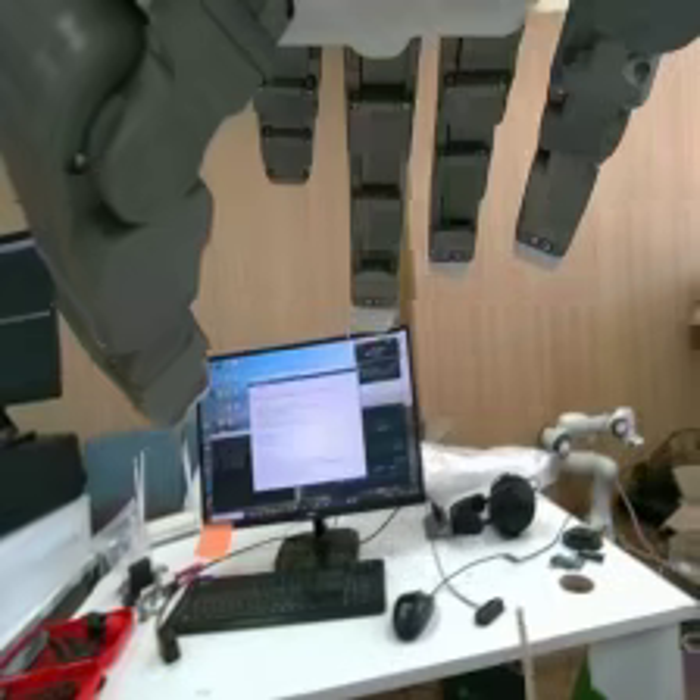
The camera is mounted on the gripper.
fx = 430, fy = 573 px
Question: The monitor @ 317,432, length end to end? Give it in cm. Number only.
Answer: 53.1

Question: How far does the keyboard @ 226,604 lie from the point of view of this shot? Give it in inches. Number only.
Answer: 34.6

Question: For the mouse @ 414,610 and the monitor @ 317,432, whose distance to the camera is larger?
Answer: monitor

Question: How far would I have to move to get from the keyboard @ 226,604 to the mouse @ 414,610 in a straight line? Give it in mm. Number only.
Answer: 395

